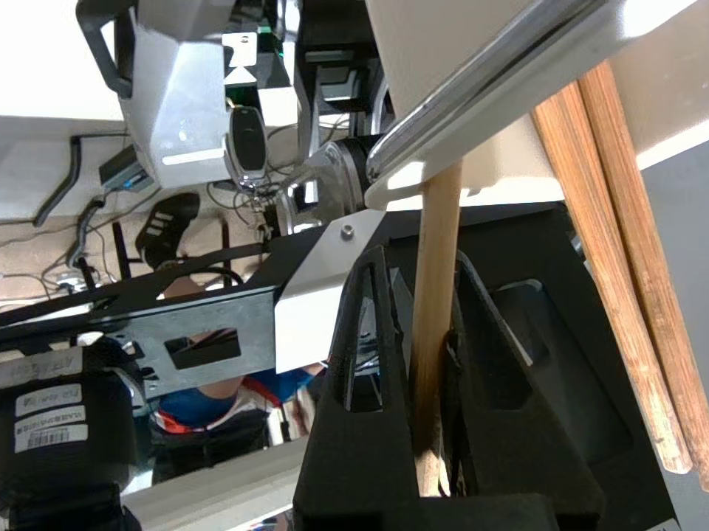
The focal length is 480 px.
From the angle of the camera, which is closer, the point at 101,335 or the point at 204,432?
the point at 101,335

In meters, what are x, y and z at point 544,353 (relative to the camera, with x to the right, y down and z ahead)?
(0.155, 0.073, 0.391)

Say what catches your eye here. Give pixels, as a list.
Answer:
- single wooden chopstick (433, 295)
- shiny metal handle (486, 74)

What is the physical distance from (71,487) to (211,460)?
1.198m

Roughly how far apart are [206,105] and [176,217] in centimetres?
84.2

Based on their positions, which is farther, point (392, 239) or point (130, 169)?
point (130, 169)

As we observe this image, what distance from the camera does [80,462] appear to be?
0.979 feet

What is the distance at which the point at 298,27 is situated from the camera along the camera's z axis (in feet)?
1.810

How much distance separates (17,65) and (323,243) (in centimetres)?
73.6

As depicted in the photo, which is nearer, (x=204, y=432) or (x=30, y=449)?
(x=30, y=449)

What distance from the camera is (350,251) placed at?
36.4 cm

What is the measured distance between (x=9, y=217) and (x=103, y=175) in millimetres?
312

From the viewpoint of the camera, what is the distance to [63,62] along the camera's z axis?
0.803 m

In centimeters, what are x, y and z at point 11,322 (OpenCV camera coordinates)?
(-21.3, 3.6, 30.2)

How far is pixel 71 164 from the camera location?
3.433ft

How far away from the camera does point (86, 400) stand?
317 millimetres

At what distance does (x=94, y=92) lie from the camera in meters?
0.877

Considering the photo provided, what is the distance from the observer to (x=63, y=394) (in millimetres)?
313
